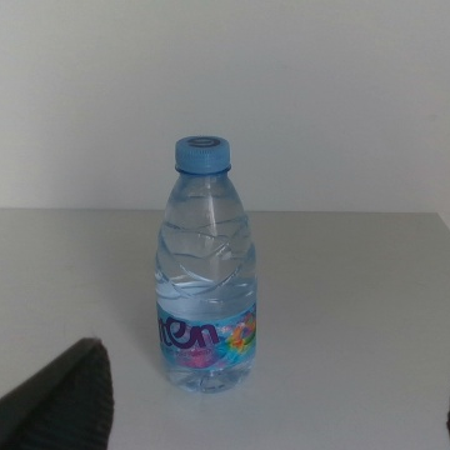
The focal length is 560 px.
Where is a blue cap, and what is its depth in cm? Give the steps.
Position in the image: (200, 150)
Endpoints: (175, 155), (229, 155)
Size in pixels = 229 − 175 = 54 px
Real size ≈ 3.1 cm
Distance from the camera = focal length × real size ÷ size in pixels = 560 × 3.1 ÷ 54 = 32.1 cm
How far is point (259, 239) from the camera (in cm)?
59.6
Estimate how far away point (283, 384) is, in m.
0.389
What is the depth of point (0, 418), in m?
0.083
